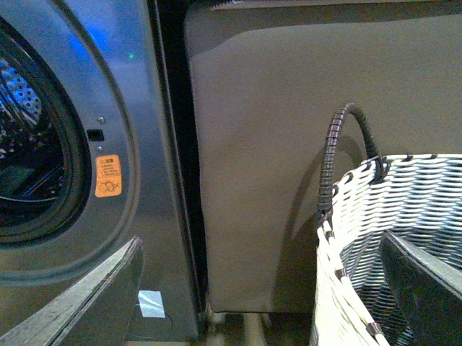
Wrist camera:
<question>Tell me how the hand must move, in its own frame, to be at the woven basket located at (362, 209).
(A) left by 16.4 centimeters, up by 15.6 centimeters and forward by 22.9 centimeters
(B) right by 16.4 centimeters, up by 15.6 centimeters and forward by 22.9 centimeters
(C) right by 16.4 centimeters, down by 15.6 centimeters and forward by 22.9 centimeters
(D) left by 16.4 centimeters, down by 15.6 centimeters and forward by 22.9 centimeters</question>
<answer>(C)</answer>
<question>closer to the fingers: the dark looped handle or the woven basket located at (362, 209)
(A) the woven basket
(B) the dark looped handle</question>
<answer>(B)</answer>
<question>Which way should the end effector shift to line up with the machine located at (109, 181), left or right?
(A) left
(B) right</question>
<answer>(A)</answer>
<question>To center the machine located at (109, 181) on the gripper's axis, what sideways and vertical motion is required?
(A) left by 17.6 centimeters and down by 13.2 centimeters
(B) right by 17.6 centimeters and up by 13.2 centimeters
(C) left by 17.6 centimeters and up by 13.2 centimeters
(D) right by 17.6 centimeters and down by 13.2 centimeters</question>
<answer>(A)</answer>
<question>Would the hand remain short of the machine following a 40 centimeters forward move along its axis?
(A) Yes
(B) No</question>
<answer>(B)</answer>
